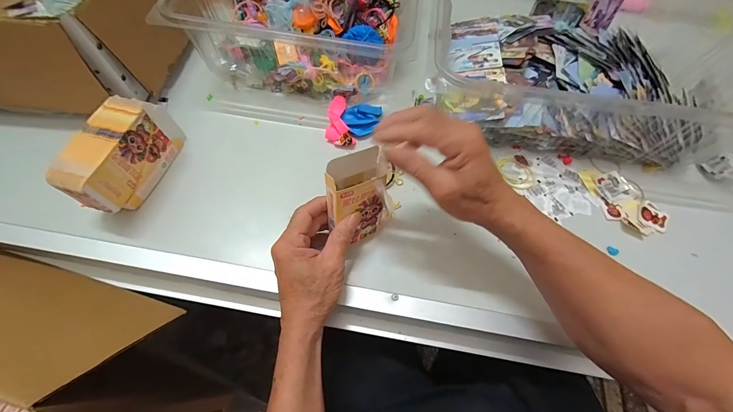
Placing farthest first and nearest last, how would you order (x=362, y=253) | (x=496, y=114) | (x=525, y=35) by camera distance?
1. (x=525, y=35)
2. (x=496, y=114)
3. (x=362, y=253)

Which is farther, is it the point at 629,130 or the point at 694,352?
the point at 629,130

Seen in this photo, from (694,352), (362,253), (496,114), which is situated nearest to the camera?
(694,352)

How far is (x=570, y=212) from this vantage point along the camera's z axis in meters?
0.440

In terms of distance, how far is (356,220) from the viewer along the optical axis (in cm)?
35.0

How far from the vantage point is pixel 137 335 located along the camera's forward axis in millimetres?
336

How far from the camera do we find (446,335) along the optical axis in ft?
1.320

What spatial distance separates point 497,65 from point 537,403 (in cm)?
48.2

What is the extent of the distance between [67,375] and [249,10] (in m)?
0.522

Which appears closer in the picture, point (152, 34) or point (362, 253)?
point (362, 253)

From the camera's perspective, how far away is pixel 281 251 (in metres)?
0.315

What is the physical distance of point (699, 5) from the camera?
54.5cm

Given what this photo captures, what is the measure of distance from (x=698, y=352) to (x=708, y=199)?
0.381 m

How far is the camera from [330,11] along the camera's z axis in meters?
0.491

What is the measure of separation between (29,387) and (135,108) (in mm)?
298

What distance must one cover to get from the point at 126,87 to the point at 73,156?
0.163 metres

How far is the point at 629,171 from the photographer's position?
48.3cm

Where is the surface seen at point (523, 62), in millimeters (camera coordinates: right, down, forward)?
(246, -226, 492)

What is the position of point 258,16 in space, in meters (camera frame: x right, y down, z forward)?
(-0.174, -0.303, 0.503)

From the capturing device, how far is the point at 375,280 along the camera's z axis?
1.266ft

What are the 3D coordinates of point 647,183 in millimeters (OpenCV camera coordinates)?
(434, -35, 484)

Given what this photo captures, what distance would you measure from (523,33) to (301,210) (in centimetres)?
49.9

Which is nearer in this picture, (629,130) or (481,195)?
(481,195)
